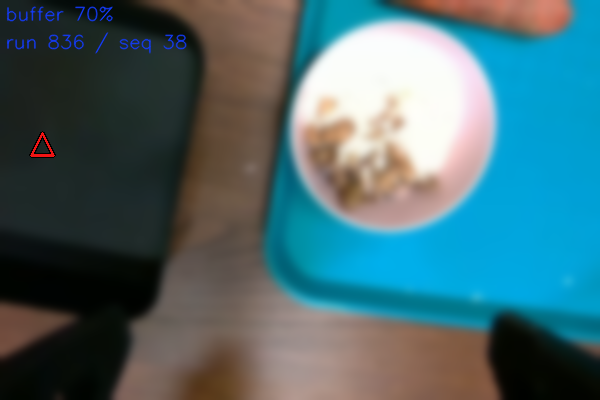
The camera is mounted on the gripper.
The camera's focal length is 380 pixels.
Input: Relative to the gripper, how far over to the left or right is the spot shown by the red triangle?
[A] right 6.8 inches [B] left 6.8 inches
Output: B
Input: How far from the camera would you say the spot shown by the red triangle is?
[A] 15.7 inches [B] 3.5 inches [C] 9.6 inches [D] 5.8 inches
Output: C
